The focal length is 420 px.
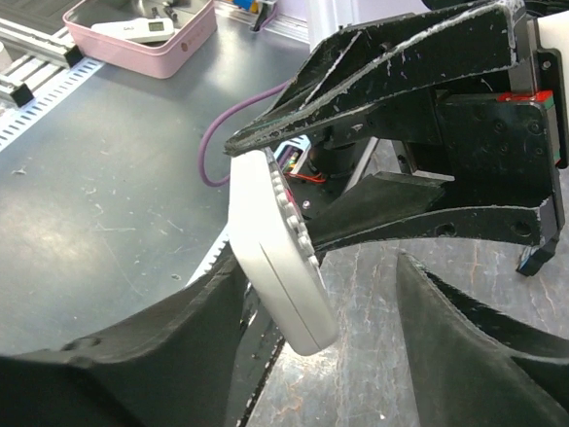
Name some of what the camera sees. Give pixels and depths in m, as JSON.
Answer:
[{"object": "remote control", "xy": [277, 242], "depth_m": 0.117}]

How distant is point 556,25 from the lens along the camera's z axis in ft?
0.45

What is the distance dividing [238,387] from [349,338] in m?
0.13

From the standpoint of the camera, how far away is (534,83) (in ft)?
0.48

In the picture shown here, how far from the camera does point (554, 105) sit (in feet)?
0.49

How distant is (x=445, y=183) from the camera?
197mm

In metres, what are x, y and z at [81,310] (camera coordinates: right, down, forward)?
(-0.224, 0.108, 0.488)

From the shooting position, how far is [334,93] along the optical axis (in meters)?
0.17

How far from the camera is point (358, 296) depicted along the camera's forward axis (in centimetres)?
49.7

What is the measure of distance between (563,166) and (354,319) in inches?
13.79

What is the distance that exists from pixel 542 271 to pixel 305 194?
0.33m

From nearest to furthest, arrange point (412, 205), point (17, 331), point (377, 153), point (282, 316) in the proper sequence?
point (282, 316) → point (412, 205) → point (17, 331) → point (377, 153)

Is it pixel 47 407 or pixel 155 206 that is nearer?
pixel 47 407

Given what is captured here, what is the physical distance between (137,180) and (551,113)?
532mm

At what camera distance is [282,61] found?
738 millimetres

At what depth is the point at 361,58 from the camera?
18.8cm

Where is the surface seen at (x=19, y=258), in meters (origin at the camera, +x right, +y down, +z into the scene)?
(-0.310, 0.053, 0.523)

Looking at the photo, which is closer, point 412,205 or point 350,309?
point 412,205
